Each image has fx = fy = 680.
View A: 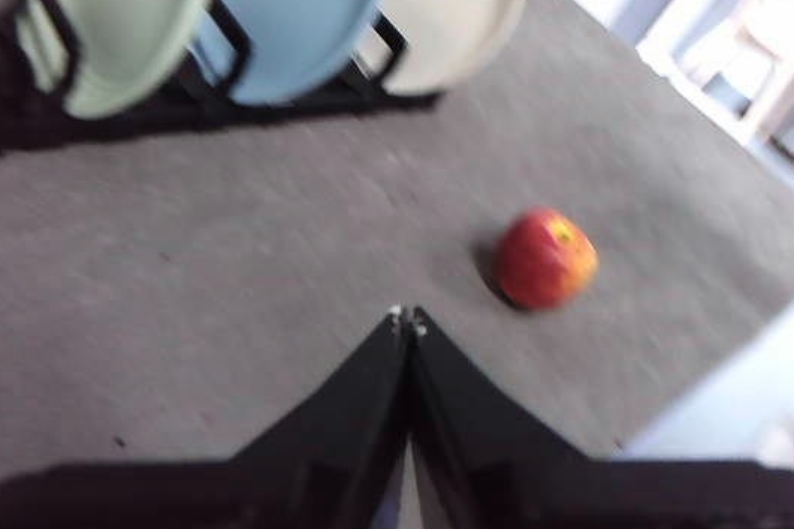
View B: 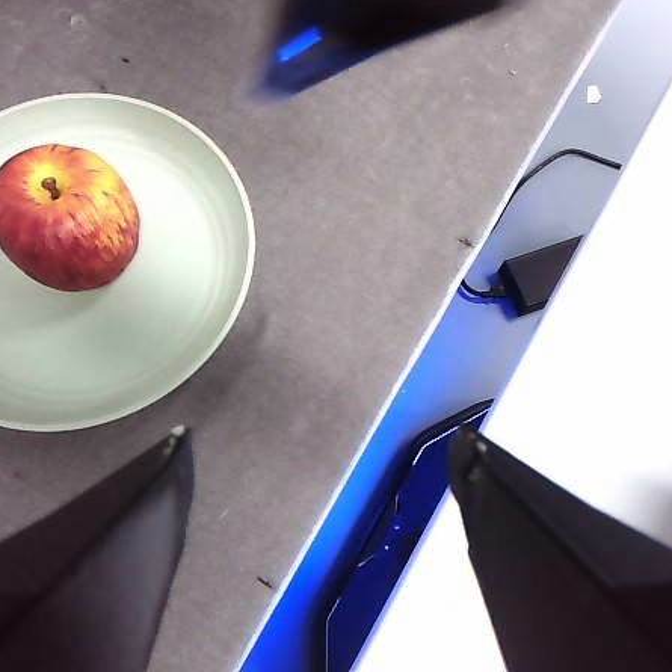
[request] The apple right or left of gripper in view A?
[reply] right
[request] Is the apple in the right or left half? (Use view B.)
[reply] left
